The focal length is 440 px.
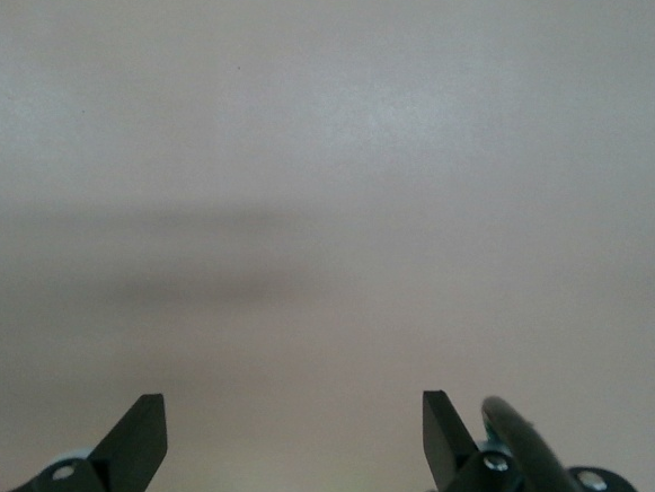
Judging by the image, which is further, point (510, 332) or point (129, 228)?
point (510, 332)

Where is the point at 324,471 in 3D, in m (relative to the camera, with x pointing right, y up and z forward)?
(-0.005, -0.339, 0.661)

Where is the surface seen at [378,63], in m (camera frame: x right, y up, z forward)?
(0.064, 0.231, 0.547)

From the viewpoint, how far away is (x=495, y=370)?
0.638m

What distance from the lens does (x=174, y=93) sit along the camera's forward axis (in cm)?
54.6

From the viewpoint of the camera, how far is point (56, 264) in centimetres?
58.2

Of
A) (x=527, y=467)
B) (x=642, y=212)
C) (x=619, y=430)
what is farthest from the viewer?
(x=619, y=430)

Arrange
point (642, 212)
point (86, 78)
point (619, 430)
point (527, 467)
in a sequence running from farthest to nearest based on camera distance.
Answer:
1. point (619, 430)
2. point (642, 212)
3. point (86, 78)
4. point (527, 467)

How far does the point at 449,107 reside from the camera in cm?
56.1

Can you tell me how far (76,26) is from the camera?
0.525m

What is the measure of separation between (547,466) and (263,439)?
60.8cm

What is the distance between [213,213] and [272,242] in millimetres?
86

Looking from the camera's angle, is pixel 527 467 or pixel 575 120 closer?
pixel 527 467

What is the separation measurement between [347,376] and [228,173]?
33.0 centimetres

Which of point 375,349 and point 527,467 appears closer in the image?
point 527,467

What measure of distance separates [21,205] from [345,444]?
559 mm

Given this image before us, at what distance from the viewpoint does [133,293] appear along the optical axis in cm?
59.5

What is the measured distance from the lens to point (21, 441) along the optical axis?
630 mm

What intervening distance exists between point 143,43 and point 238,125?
0.499 feet

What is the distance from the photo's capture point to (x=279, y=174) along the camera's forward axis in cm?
57.0

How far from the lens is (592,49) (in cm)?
55.2

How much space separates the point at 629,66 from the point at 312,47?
41.0 cm

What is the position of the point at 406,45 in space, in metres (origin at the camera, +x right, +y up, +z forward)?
(0.099, 0.253, 0.544)
